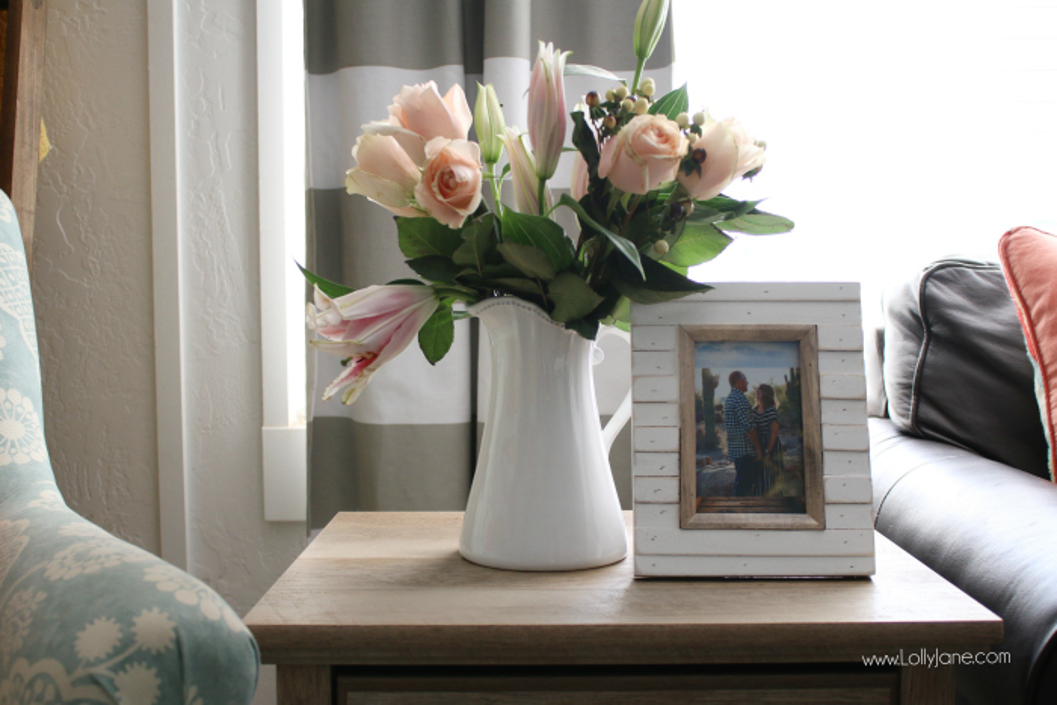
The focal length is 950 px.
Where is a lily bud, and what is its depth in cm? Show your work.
Location: (547, 109)
Opposite edges: (545, 177), (548, 44)
Span in the image = √((548 − 545)² + (177 − 44)²) = 133 px
True span ≈ 10.5 cm
Distance = focal length × true span / span in the image = 950 × 10.5 / 133 = 75.0 cm
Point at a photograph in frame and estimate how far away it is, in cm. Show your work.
Location: (751, 427)
Opposite edges: (746, 326), (755, 526)
Span in the image = √((755 − 746)² + (526 − 326)²) = 200 px
True span ≈ 17.0 cm
Distance = focal length × true span / span in the image = 950 × 17.0 / 200 = 80.8 cm
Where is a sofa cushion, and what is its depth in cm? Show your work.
Location: (962, 364)
Opposite edges: (921, 272), (1018, 468)
Span in the image = √((1018 − 921)² + (468 − 272)²) = 219 px
True span ≈ 26.1 cm
Distance = focal length × true span / span in the image = 950 × 26.1 / 219 = 113.2 cm
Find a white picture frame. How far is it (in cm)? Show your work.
Location: (680, 437)
Opposite edges: (749, 575), (755, 283)
Span in the image = √((755 − 749)² + (575 − 283)²) = 292 px
True span ≈ 24.8 cm
Distance = focal length × true span / span in the image = 950 × 24.8 / 292 = 80.7 cm
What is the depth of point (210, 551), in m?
1.399
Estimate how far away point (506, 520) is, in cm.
81.4
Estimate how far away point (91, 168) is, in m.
1.367
